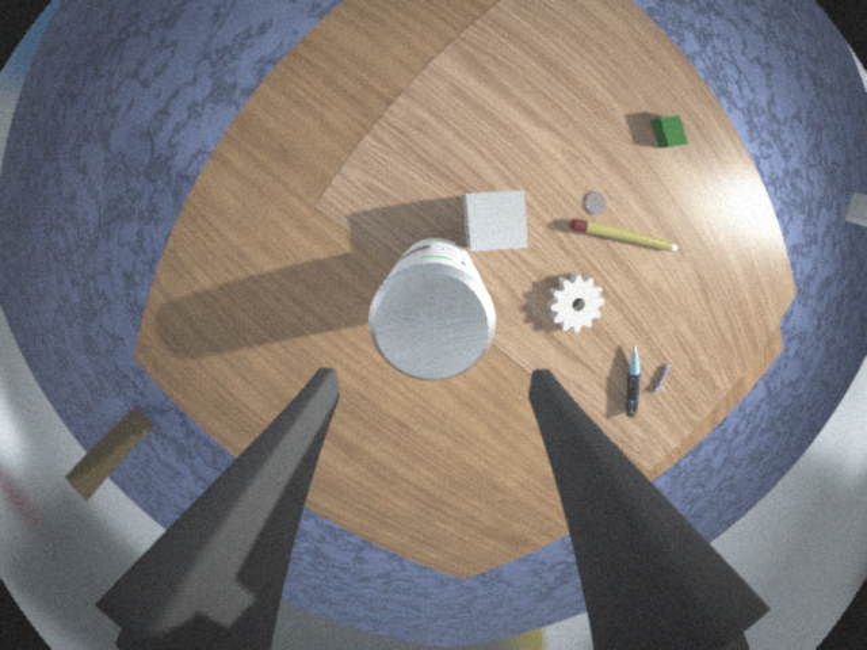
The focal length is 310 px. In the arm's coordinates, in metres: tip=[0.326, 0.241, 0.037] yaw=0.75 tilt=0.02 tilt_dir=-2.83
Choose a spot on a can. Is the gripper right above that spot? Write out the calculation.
Can: at (432, 313)
Spot straight below the gripper: (436, 333)
Error right in the picture ≈ -0.002 m
Error up in the picture ≈ 0.011 m
Picture right, in the arm's axes = (cos(yaw), sin(yaw)) = (cos(0.75), sin(0.75)) = (0.732, 0.682)
Picture up, in the arm's axes = (-sin(yaw), cos(yaw)) = (-0.682, 0.732)
Move = error right × picture right + error up × picture up = -0.002 × (0.732, 0.682) + 0.011 × (-0.682, 0.732) = (-0.009, 0.007) m
New position = tip + move = (0.326, 0.241) + (-0.009, 0.007) = (0.317, 0.248) m
Distance to move = √((-0.009)² + 0.007²) = 0.011 m
Lined up (within 0.02 m)? 0.011 < 0.02, so yes
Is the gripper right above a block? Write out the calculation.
Block: at (495, 220)
Spot straight below the gripper: (436, 333)
Error right in the picture ≈ 0.040 m
Error up in the picture ≈ 0.053 m
Picture right, in the arm's axes = (cos(yaw), sin(yaw)) = (cos(0.75), sin(0.75)) = (0.732, 0.682)
Picture up, in the arm's axes = (-sin(yaw), cos(yaw)) = (-0.682, 0.732)
Move = error right × picture right + error up × picture up = 0.040 × (0.732, 0.682) + 0.053 × (-0.682, 0.732) = (-0.007, 0.066) m
New position = tip + move = (0.326, 0.241) + (-0.007, 0.066) = (0.319, 0.307) m
Distance to move = √((-0.007)² + 0.066²) = 0.066 m
Lined up (within 0.02 m)? 0.066 ≥ 0.02, so no
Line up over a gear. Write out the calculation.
Gear: at (584, 304)
Spot straight below the gripper: (436, 333)
Error right in the picture ≈ 0.134 m
Error up in the picture ≈ -0.017 m (measured parallel to the ground, though from here the point appears above the landing spot)
Picture right, in the arm's axes = (cos(yaw), sin(yaw)) = (cos(0.75), sin(0.75)) = (0.732, 0.682)
Picture up, in the arm's axes = (-sin(yaw), cos(yaw)) = (-0.682, 0.732)
Move = error right × picture right + error up × picture up = 0.134 × (0.732, 0.682) + (-0.017) × (-0.682, 0.732) = (0.110, 0.079) m
New position = tip + move = (0.326, 0.241) + (0.110, 0.079) = (0.436, 0.320) m
Distance to move = √(0.110² + 0.079²) = 0.135 m
Already lined up (within 0.02 m)? 0.135 ≥ 0.02, so no
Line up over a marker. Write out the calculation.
Marker: at (633, 386)
Spot straight below the gripper: (436, 333)
Error right in the picture ≈ 0.218 m
Error up in the picture ≈ -0.109 m
Picture right, in the arm's axes = (cos(yaw), sin(yaw)) = (cos(0.75), sin(0.75)) = (0.732, 0.682)
Picture up, in the arm's axes = (-sin(yaw), cos(yaw)) = (-0.682, 0.732)
Move = error right × picture right + error up × picture up = 0.218 × (0.732, 0.682) + (-0.109) × (-0.682, 0.732) = (0.234, 0.069) m
New position = tip + move = (0.326, 0.241) + (0.234, 0.069) = (0.560, 0.310) m
Distance to move = √(0.234² + 0.069²) = 0.244 m
Already lined up (within 0.02 m)? 0.244 ≥ 0.02, so no
